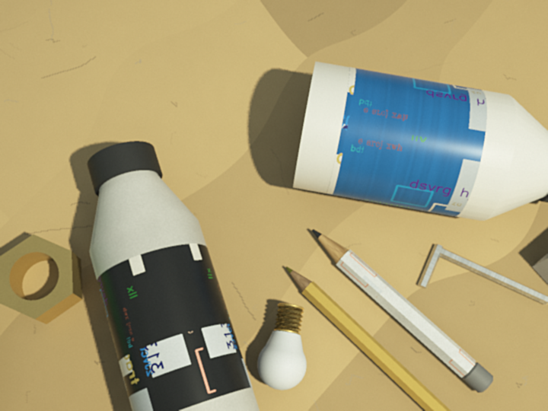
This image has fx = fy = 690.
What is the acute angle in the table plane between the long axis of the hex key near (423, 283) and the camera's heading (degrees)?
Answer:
69
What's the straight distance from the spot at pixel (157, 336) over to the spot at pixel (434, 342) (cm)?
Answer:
12.0
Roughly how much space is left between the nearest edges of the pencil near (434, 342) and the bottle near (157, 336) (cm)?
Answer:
5.0
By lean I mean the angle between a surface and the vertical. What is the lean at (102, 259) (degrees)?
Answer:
42
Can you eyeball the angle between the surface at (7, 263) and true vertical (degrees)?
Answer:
89
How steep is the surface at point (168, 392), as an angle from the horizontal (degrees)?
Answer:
15
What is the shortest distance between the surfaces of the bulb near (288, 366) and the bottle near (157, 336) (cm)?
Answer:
0.7
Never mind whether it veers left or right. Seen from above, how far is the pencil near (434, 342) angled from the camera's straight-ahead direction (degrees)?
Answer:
51
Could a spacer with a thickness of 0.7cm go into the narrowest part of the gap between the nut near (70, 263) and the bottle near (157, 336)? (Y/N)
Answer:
Y.
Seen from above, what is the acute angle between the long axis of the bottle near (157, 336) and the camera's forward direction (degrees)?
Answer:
23
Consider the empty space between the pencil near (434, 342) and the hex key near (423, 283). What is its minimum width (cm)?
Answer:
1.0
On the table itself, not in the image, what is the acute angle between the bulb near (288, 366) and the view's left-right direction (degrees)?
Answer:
81
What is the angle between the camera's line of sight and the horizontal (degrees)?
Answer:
73
